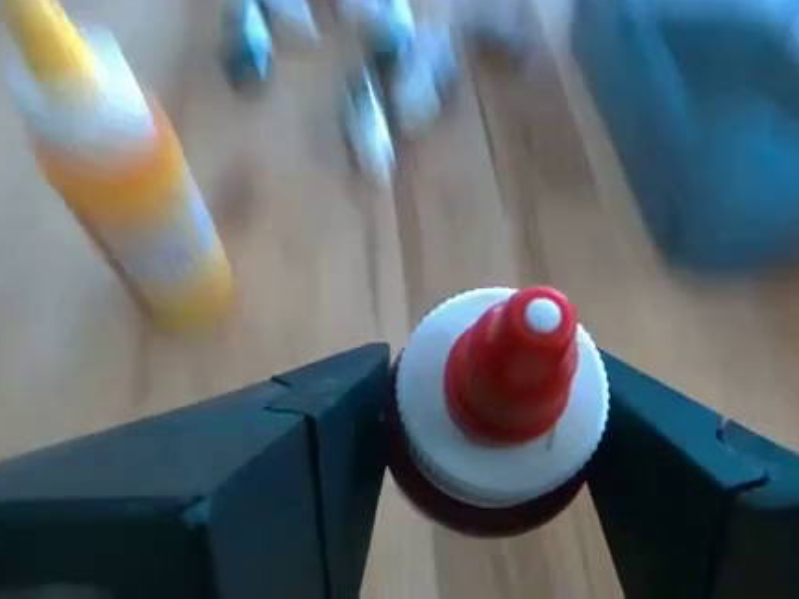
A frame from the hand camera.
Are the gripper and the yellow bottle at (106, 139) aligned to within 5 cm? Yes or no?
no

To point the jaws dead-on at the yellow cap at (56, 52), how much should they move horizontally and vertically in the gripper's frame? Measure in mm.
left: 94; up: 54

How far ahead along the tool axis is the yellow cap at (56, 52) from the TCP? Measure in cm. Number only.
4.4

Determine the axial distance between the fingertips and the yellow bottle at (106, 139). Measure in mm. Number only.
50

